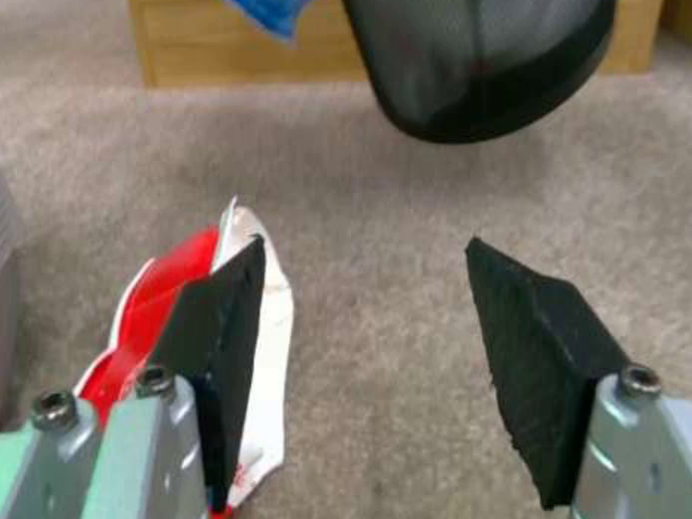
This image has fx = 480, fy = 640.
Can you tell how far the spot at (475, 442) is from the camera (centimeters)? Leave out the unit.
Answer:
23.3
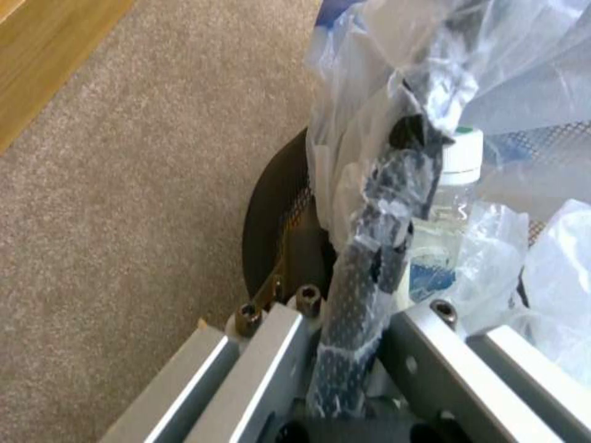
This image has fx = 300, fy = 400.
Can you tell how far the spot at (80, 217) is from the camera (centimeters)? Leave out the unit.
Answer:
30.8
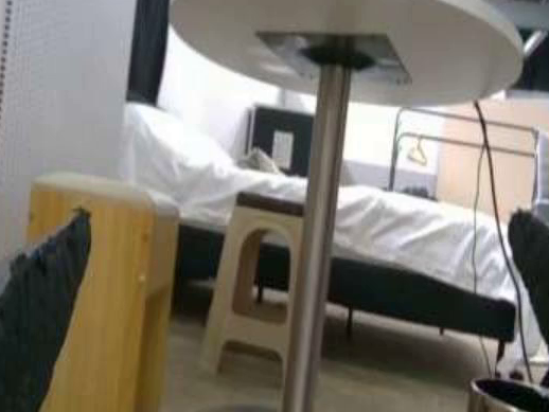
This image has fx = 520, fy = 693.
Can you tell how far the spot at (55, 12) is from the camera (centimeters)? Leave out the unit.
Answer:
134.6
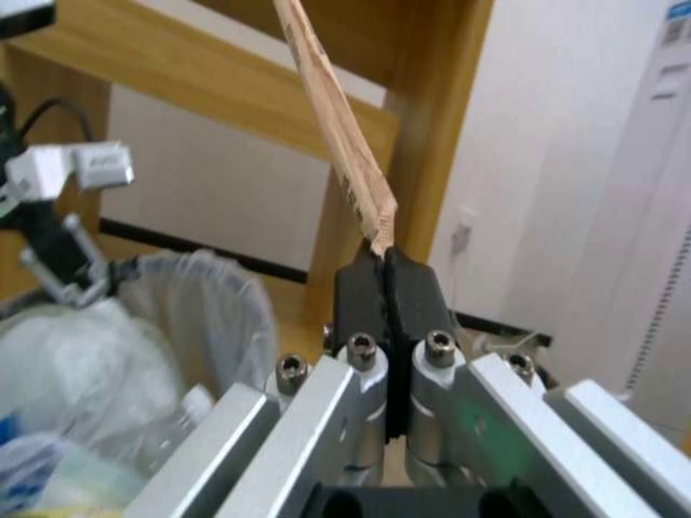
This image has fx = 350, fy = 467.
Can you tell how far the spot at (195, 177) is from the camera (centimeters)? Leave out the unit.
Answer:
124.2
